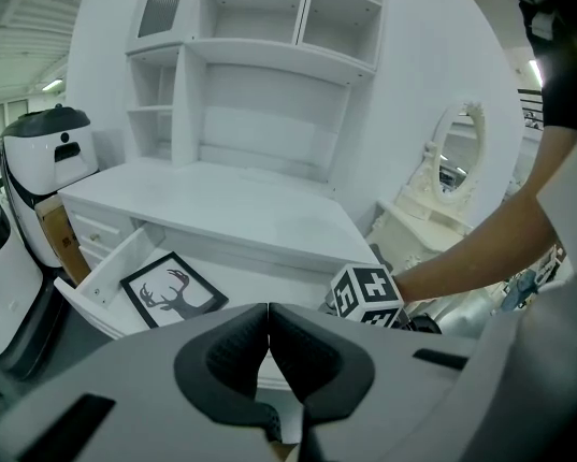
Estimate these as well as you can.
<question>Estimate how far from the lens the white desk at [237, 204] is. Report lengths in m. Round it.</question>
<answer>0.45 m</answer>
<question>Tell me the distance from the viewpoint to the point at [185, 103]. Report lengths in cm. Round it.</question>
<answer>50 cm</answer>
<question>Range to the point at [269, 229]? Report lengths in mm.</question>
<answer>386 mm</answer>
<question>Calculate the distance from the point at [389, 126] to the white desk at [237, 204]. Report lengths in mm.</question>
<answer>931 mm</answer>
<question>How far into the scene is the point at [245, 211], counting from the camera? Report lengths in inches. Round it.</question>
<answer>17 in</answer>
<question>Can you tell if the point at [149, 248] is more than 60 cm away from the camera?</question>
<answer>no</answer>
